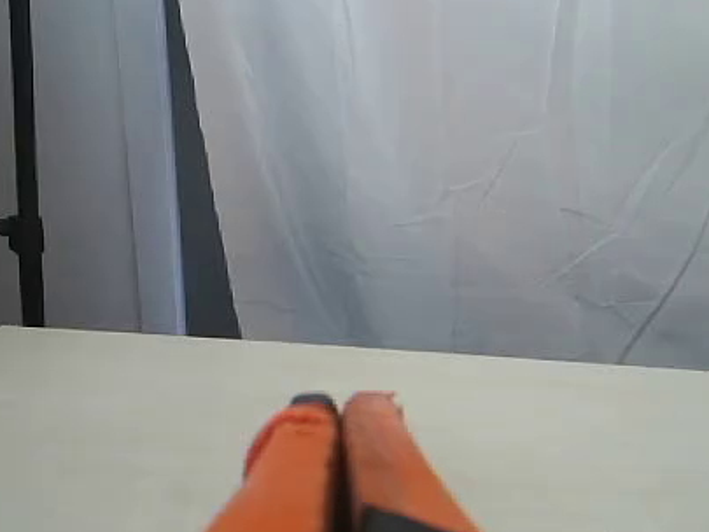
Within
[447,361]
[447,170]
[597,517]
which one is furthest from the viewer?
[447,170]

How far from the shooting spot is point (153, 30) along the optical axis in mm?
1036

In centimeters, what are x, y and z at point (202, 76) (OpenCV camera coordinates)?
(-15.4, -19.2, 85.8)

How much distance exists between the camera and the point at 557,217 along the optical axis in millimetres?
837

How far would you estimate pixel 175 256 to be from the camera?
114.4 centimetres

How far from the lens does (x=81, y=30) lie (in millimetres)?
1057

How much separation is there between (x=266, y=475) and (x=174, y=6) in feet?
2.700

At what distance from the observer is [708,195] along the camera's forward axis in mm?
806

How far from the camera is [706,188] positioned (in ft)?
2.638

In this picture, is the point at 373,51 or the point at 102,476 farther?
the point at 373,51

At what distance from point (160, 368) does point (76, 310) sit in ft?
1.804

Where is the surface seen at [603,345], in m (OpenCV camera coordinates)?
(0.248, 0.079, 0.875)

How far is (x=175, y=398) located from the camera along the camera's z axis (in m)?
0.657

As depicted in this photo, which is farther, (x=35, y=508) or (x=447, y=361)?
(x=447, y=361)

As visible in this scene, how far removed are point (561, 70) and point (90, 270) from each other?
27.63 inches

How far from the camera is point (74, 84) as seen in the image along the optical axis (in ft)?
3.553

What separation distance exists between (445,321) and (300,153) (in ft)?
0.752

